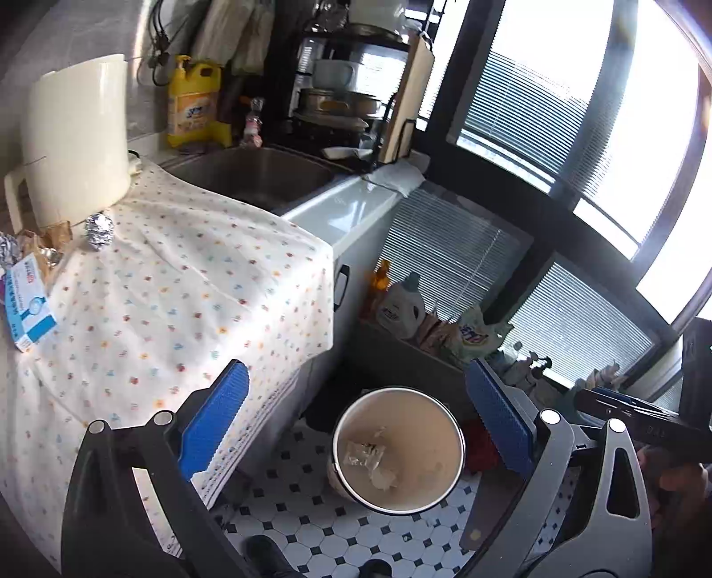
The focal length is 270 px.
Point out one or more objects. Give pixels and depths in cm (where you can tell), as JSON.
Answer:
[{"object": "silver foil wrapper", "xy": [365, 454], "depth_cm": 55.0}, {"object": "blue-white box", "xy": [27, 303]}, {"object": "round cream trash bin", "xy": [396, 449], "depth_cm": 56.1}, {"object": "foil ball", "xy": [99, 231]}, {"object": "cream kettle", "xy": [76, 134]}, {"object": "flowered cloth", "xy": [178, 285], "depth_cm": 24.2}]

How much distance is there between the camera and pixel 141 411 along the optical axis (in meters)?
0.144

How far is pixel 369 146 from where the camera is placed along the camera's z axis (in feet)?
2.119

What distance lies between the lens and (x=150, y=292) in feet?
0.738

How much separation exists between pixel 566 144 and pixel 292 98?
0.786 metres

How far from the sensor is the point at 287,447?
36.57 inches

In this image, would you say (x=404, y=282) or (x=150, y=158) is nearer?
(x=150, y=158)

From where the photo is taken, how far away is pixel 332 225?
397mm

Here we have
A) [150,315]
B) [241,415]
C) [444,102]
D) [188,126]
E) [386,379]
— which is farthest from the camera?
[386,379]

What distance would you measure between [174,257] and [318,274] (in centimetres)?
17.8

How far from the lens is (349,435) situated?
55.3cm

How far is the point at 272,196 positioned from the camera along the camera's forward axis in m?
0.650

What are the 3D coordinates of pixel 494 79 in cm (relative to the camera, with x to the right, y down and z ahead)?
(36.8, -54.6, 50.3)

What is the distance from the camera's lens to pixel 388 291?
942 mm

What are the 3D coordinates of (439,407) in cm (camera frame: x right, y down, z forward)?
(15.8, 23.2, 46.6)

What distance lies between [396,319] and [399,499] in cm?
60.9

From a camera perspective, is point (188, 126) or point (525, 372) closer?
point (188, 126)

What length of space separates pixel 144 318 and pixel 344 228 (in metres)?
0.295
